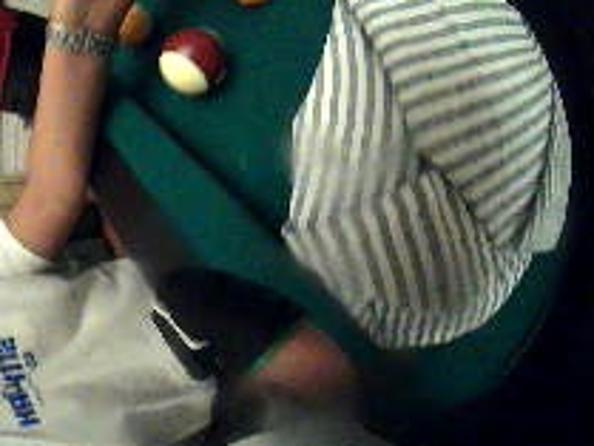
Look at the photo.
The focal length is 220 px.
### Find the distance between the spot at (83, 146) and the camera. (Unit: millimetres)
Approx. 148 mm

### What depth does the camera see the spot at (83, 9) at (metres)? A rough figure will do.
Approx. 0.06 m

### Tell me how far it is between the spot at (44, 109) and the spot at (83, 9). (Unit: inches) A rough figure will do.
Approx. 4 in

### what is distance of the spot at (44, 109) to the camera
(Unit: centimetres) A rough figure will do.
Approx. 9 cm

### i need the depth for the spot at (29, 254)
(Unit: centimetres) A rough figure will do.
Approx. 15 cm

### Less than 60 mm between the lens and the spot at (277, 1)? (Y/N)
N

